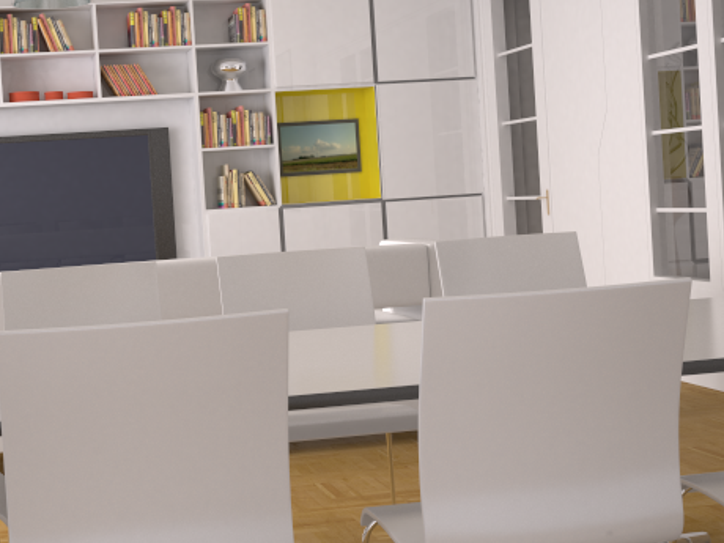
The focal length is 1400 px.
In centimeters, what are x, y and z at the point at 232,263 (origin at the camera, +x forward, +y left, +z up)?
(430, 40, 2)

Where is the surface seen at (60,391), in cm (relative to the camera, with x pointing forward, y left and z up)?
(219, 48, -19)

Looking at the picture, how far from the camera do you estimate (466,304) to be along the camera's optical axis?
2327mm

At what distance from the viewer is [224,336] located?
2.22 meters

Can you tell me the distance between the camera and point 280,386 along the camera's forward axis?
2.31 metres

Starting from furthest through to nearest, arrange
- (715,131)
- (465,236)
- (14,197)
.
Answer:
(465,236)
(14,197)
(715,131)

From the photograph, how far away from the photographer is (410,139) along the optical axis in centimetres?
995

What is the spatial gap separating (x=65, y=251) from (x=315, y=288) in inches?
219

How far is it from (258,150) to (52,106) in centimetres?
151

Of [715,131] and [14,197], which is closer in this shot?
[715,131]

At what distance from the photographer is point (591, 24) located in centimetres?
817

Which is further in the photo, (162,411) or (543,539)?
(543,539)

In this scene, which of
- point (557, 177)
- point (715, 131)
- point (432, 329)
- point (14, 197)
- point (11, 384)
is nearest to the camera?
point (11, 384)

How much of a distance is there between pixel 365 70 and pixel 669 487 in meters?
7.54

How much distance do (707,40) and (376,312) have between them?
6.85 feet

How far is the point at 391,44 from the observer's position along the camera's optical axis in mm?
9885

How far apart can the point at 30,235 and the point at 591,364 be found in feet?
24.9

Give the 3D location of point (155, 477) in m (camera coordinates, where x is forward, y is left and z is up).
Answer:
(2.27, 0.34, -0.34)

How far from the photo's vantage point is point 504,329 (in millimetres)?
2352

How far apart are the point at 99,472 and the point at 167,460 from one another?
11 centimetres

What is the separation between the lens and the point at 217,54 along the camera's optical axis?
389 inches

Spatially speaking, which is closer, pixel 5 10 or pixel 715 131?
pixel 715 131

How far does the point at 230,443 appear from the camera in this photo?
2301 millimetres
